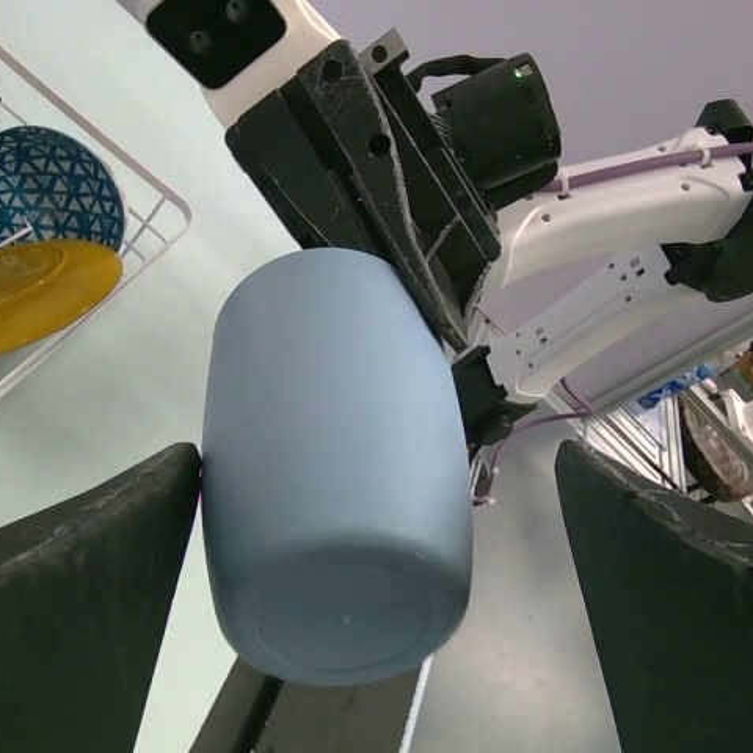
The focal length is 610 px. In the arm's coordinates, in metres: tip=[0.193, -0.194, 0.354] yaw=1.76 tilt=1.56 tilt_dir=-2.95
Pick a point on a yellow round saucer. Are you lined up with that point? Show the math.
Yellow round saucer: at (21, 294)
Spot straight below the gripper: (34, 702)
Offset right in the image ≈ -0.100 m
Offset up in the image ≈ 0.202 m
Image right, in the arm's axes = (cos(yaw), sin(yaw)) = (cos(1.76), sin(1.76)) = (-0.188, 0.982)
Image up, in the arm's axes = (-sin(yaw), cos(yaw)) = (-0.982, -0.188)
Move = offset right * image right + offset up * image up = -0.100 * (-0.188, 0.982) + 0.202 * (-0.982, -0.188) = (-0.180, -0.136) m
New position = tip + move = (0.193, -0.194) + (-0.180, -0.136) = (0.013, -0.330) m
Length of the move = sqrt((-0.180)^2 + (-0.136)^2) = 0.226 m
Lined up (within 0.02 m)? 0.226 >= 0.02, so no
